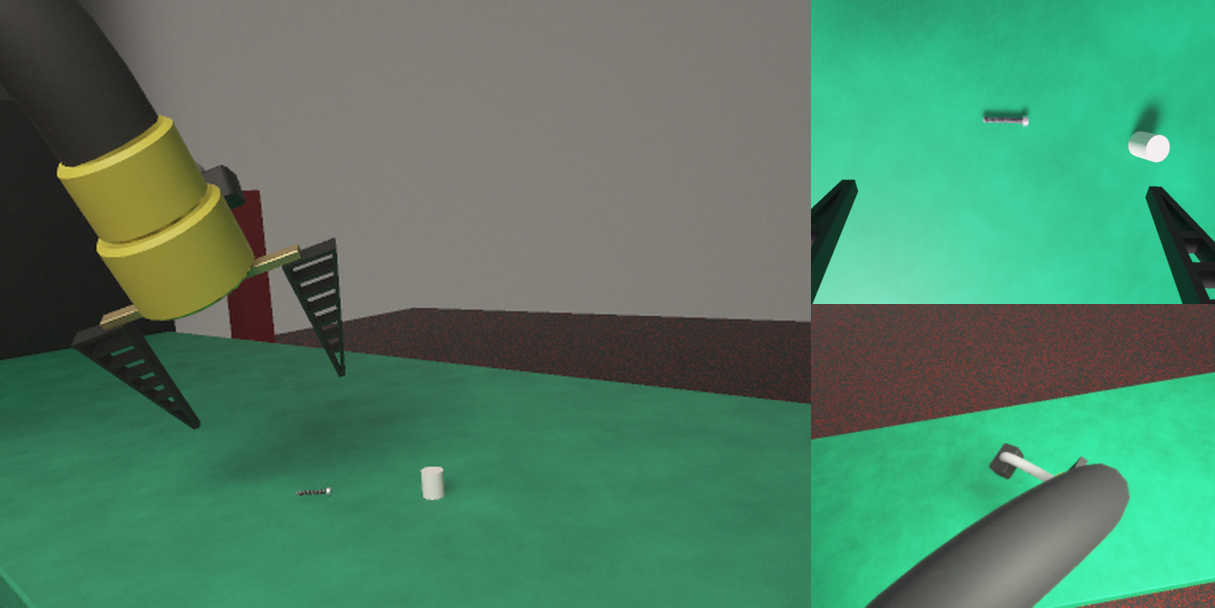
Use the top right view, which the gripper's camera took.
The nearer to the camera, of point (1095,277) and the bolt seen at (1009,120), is the bolt seen at (1009,120).
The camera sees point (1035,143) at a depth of 21.7 cm.
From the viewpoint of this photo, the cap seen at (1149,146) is 21.7 cm away.
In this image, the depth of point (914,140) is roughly 19.8 cm.
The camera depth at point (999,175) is 21.4 cm.
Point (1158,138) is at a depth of 21.8 cm.
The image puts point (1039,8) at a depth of 20.4 cm.
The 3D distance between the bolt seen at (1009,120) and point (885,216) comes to 8.1 cm.
